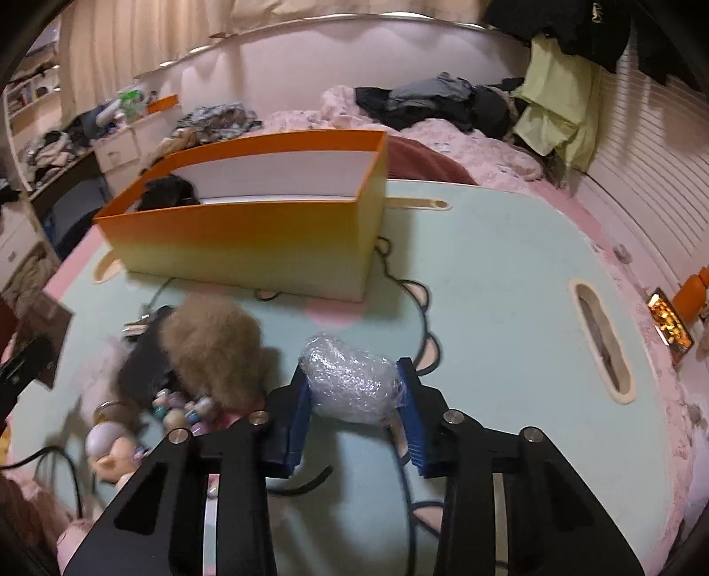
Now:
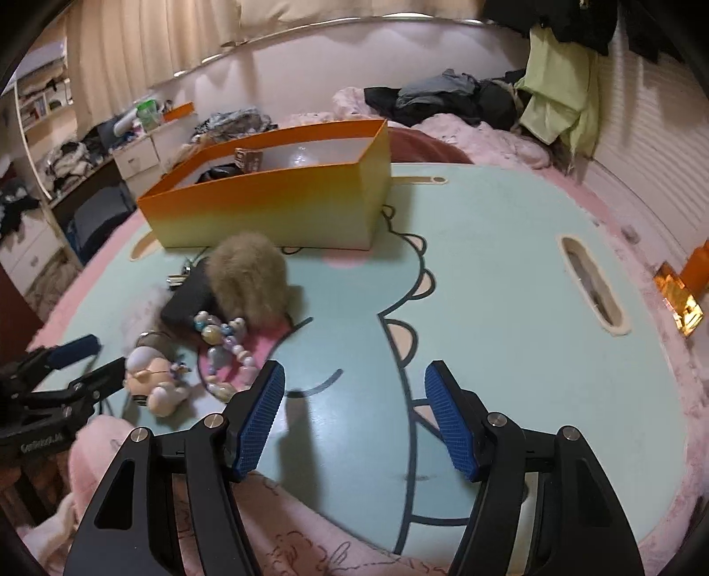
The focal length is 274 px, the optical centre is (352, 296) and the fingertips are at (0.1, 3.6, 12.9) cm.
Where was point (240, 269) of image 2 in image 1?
[201, 350]
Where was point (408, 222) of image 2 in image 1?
[407, 263]
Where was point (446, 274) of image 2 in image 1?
[453, 339]
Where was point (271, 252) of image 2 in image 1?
[238, 323]
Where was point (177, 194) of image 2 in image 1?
[138, 217]
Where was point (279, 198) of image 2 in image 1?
[255, 235]
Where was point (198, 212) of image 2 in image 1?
[161, 241]
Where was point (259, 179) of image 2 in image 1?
[232, 209]
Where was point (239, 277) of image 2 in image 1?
[201, 360]
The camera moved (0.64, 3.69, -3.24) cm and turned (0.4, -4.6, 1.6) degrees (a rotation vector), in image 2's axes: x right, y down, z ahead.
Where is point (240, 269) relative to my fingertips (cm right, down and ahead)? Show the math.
In image 1: (201, 350)
Lens distortion: too large to triangulate
Depth ≈ 13.1 cm
Right of the camera ≈ -5.7 cm
Down from the camera ≈ -1.4 cm
From the fingertips = (right, down, depth) − fingertips = (-5.7, -1.4, 13.1) − (0.1, 3.6, 12.9) = (-5.8, -5.0, 0.2) cm
Between the fingers? no
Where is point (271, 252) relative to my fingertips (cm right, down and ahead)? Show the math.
In image 1: (238, 323)
Lens distortion: small
Corrected for the turn = (238, 323) rotated by (-0.4, 4.6, -1.6) degrees = (264, 327)
Shift in y = 327 − 252 = 75 px
Pixels from centre = 327 − 296 = 31 px
Depth = (focal length × move down − pixels from centre × move ahead) / shift = (274 × 3.69 − 31 × (-3.24)) / 75 = (1011.06 − (-100.44)) / 75 = 1111.5 / 75 = 14.8 cm
Right of the camera ≈ -4.6 cm
Down from the camera ≈ -2.5 cm
From the fingertips = (right, down, depth) − fingertips = (-4.6, -2.5, 14.8) − (0.1, 3.6, 12.9) = (-4.7, -6.1, 1.9) cm
Between the fingers? no
